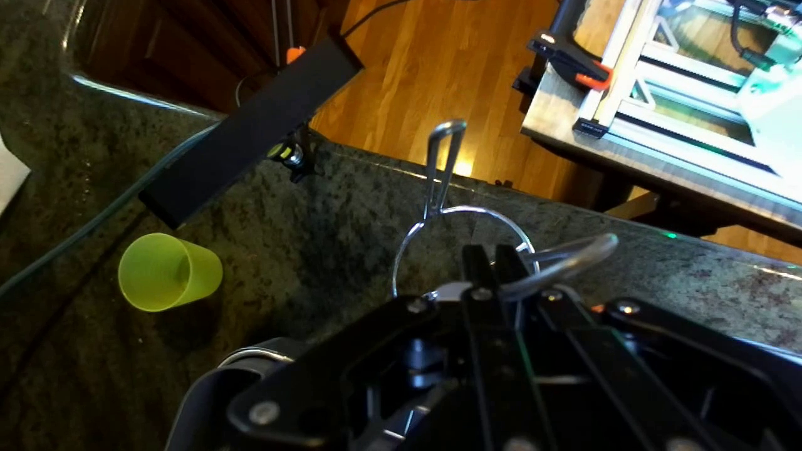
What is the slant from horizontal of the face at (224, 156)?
21 degrees.

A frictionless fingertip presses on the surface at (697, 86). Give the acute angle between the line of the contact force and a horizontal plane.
83 degrees.

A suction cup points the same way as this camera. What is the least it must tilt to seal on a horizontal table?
10 degrees.

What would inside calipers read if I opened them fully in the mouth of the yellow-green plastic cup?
3 inches.

